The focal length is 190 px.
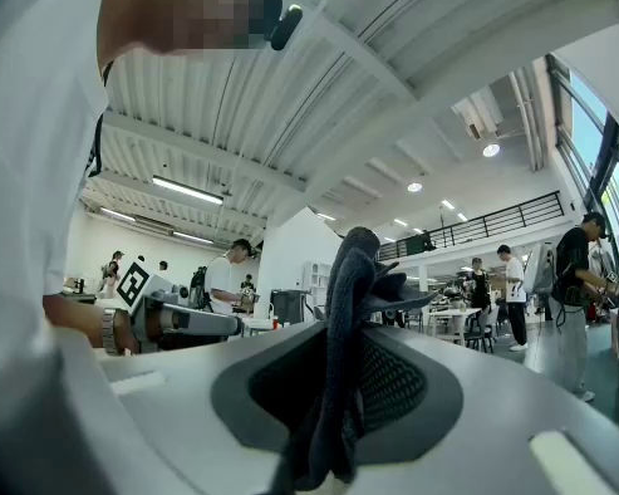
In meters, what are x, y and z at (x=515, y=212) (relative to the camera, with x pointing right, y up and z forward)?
(6.289, 0.943, 3.700)

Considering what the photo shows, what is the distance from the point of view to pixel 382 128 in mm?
1463

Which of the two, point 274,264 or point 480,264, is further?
point 274,264

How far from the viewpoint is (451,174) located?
18.737ft

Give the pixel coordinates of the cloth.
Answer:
(349,294)

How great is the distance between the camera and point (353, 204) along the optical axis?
31.894ft

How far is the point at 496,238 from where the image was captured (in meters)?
4.13

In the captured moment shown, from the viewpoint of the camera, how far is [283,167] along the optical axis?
2557 mm

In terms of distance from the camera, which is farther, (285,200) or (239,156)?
(285,200)

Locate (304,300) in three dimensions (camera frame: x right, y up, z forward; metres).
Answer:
(-0.109, -1.011, 3.586)

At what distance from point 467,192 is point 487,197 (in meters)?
0.80

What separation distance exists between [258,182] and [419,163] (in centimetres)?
636.4

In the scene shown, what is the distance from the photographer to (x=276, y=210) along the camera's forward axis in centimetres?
382.3

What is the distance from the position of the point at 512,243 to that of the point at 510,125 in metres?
3.51

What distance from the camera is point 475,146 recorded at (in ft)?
14.25

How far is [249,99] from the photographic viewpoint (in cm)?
155.2

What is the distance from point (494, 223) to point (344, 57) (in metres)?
6.66

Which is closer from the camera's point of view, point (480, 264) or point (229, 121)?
point (229, 121)
